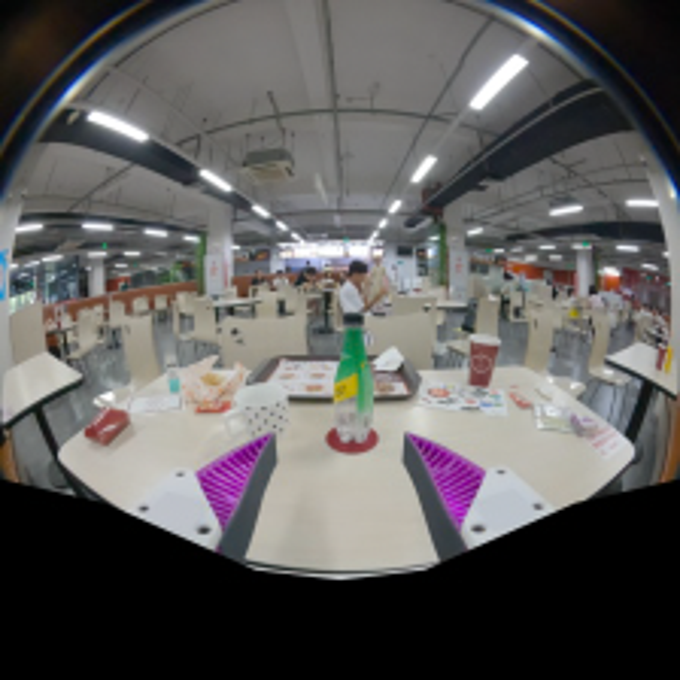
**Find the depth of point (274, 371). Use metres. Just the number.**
0.7

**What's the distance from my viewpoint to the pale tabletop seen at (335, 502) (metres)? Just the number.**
0.3

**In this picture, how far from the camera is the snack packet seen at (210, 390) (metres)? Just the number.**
0.5

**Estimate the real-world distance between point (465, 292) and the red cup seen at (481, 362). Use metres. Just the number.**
6.9

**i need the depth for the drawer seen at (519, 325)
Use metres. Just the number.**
no drawer visible

